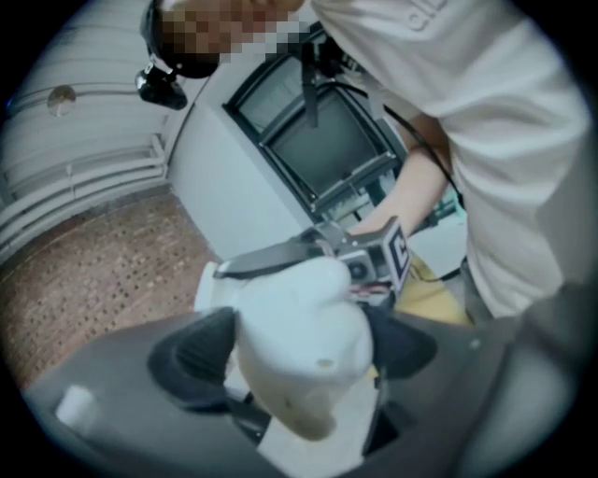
So how far away from us is the surface at (x=396, y=154) in this picture?

869 millimeters

So how far away from us is the surface at (x=277, y=127) in this picture?

1078 millimeters

So how far away from us is the surface at (x=176, y=240) in this picture?

1283 millimeters

So how far away from us is the surface at (x=218, y=141) in this picture?

1023 millimeters

So how far away from us is the surface at (x=279, y=231) in this picture?

1215 millimeters

So how far away from us is the surface at (x=219, y=131) in this picture?

980 millimeters

